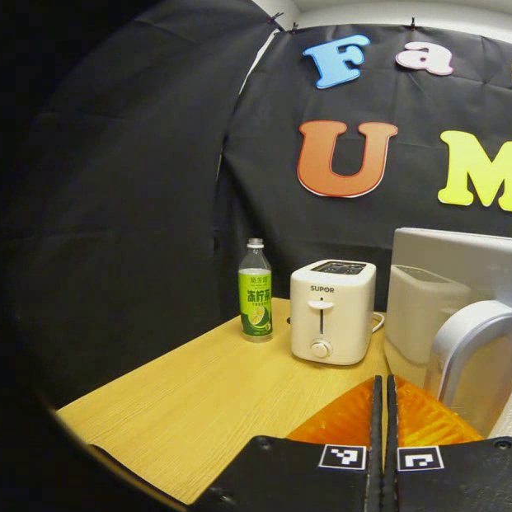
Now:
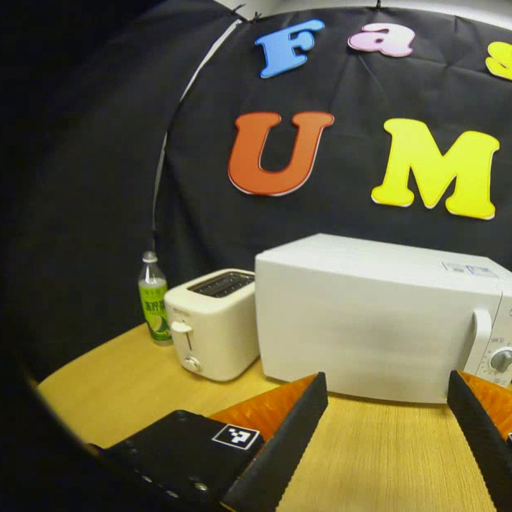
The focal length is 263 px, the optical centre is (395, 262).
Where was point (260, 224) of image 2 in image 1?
[333, 224]
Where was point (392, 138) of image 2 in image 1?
[449, 147]
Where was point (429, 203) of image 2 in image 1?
[486, 202]
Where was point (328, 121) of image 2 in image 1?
[393, 131]
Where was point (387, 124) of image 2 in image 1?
[443, 135]
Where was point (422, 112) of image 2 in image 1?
[469, 125]
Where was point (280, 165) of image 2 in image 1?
[352, 170]
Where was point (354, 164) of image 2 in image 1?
[418, 169]
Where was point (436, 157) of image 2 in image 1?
[486, 164]
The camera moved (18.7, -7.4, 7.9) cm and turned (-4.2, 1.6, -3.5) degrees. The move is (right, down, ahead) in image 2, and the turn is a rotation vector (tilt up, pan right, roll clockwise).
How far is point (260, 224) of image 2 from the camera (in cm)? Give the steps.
Same point in image 1: (333, 224)
Lens distortion: too large to triangulate
Estimated depth: about 65.2 cm
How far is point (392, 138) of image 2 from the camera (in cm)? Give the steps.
Same point in image 1: (449, 147)
Lens distortion: too large to triangulate
Estimated depth: about 65.2 cm
